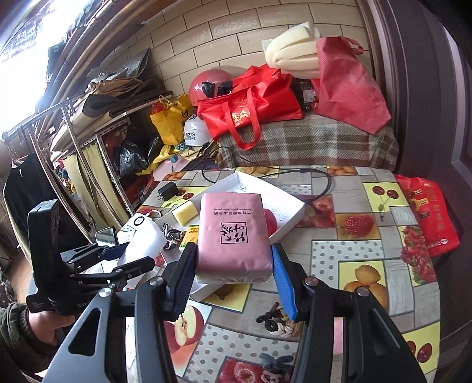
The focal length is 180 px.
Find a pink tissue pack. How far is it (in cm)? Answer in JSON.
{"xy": [235, 253], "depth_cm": 11.1}
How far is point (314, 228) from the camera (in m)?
0.367
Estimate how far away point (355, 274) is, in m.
0.256
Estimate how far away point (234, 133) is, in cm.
66.0
